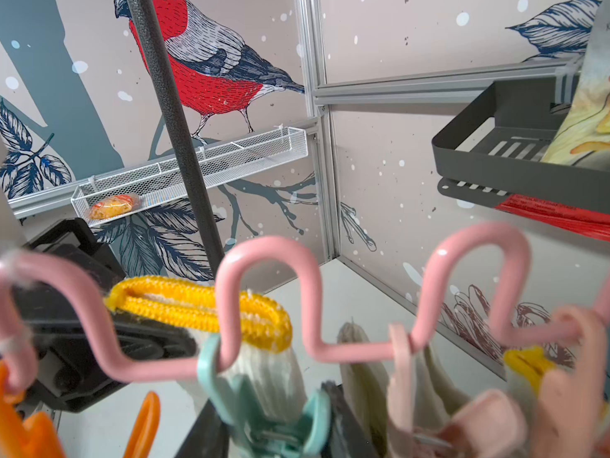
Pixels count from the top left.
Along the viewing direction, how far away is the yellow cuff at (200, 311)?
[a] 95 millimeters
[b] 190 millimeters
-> a
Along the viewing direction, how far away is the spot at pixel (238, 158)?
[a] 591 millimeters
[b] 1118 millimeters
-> a
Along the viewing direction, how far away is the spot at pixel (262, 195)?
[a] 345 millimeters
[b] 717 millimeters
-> b
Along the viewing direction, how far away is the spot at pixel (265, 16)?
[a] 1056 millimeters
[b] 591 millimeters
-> b
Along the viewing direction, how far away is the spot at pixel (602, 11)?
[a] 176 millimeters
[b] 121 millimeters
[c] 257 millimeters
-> c
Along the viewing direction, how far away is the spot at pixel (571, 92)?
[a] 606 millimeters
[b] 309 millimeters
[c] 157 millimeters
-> b
